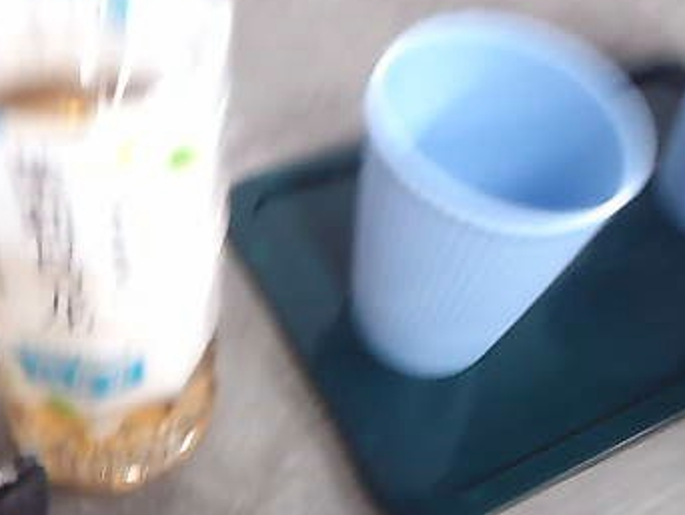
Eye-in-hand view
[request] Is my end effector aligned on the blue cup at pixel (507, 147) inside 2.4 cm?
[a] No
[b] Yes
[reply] a
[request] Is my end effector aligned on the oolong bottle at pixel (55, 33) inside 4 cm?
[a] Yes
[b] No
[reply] b
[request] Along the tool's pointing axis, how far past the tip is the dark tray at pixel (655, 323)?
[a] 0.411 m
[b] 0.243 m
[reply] b
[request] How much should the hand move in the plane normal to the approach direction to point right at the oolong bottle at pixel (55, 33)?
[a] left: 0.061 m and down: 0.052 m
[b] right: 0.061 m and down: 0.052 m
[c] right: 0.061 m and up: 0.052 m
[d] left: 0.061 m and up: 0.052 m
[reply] d
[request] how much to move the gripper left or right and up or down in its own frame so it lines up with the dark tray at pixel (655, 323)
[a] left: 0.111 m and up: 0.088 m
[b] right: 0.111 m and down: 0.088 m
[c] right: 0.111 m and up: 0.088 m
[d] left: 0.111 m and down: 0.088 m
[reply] b
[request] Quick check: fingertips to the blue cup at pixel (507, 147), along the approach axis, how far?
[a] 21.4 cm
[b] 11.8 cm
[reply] a
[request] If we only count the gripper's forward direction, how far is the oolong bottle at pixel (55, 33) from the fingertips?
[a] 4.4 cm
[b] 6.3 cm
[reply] b
